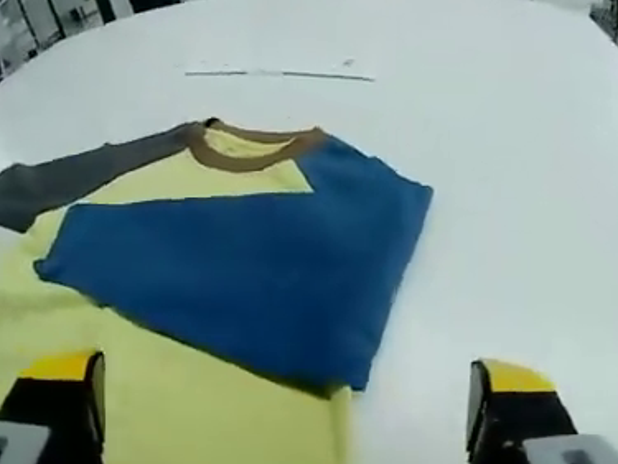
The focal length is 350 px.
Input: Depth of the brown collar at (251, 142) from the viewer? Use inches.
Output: 12.7 in
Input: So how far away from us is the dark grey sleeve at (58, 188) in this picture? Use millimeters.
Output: 330 mm
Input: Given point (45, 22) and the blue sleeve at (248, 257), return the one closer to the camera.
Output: The blue sleeve at (248, 257)
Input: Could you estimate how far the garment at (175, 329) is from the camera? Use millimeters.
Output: 201 mm
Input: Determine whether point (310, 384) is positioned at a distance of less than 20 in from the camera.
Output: Yes
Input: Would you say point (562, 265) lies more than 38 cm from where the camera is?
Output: No
